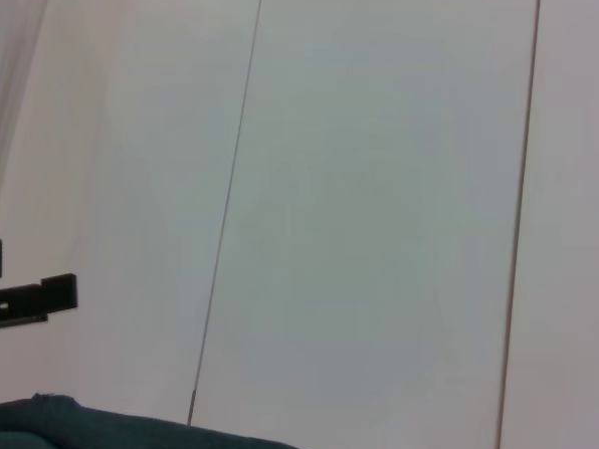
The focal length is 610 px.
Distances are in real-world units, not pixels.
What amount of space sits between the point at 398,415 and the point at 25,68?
3.126 ft

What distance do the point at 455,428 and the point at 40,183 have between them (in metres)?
0.794

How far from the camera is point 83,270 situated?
89.3 centimetres

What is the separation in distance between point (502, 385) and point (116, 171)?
620 mm

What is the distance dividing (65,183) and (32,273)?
155 mm

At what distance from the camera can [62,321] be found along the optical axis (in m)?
0.904

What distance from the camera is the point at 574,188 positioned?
0.468 m

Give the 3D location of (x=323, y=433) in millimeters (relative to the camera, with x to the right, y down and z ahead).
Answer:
(23, 199, 582)

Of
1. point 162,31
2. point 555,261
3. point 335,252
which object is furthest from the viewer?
point 162,31

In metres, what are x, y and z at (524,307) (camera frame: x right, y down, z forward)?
(0.176, 0.065, 0.477)

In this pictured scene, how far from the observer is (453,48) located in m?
0.558

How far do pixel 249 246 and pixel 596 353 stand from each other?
377mm

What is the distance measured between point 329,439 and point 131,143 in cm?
51.0

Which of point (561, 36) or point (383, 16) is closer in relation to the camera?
point (561, 36)

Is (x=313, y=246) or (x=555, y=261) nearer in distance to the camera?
(x=555, y=261)

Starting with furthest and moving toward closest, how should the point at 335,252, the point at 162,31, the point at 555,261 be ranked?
the point at 162,31, the point at 335,252, the point at 555,261

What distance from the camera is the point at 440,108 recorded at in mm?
557

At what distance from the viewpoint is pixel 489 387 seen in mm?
486

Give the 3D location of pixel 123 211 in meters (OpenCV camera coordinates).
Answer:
(-0.246, -0.018, 0.857)

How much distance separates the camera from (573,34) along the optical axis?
48.9 centimetres

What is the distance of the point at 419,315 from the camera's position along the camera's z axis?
0.535 meters

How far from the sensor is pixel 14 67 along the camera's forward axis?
114.8 cm

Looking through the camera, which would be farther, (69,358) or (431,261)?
(69,358)
